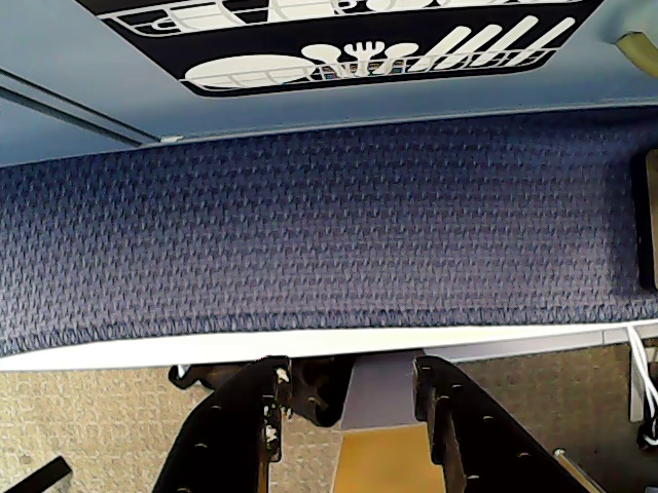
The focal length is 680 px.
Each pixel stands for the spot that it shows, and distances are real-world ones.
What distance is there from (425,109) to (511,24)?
8.1 cm

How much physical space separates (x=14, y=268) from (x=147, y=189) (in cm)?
6.6

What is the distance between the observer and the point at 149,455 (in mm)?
865

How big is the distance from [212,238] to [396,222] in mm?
72

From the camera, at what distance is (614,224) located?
266 millimetres

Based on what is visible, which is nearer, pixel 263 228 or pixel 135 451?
pixel 263 228

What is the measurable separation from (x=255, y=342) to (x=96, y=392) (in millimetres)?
657

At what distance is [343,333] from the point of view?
11.05 inches

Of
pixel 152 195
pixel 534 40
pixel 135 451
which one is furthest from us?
pixel 135 451

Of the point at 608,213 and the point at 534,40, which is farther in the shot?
the point at 608,213

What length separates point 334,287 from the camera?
0.266 meters

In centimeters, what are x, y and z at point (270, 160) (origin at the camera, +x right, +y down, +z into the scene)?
(-3.1, -3.2, 26.0)

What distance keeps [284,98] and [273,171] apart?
4.6 centimetres

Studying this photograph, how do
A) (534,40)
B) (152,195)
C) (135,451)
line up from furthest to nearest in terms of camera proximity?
(135,451) → (152,195) → (534,40)

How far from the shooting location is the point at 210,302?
0.266 meters

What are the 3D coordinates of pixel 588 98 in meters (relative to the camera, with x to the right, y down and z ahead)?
(0.092, -0.056, 0.256)

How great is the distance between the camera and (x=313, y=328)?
10.57 inches

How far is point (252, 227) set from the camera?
0.263 meters

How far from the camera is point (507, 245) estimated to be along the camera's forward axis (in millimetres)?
266

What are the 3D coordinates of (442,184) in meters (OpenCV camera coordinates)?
(0.035, -0.023, 0.263)

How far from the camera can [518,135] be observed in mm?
262

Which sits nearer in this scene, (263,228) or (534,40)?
(534,40)

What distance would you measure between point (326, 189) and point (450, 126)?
0.179 feet
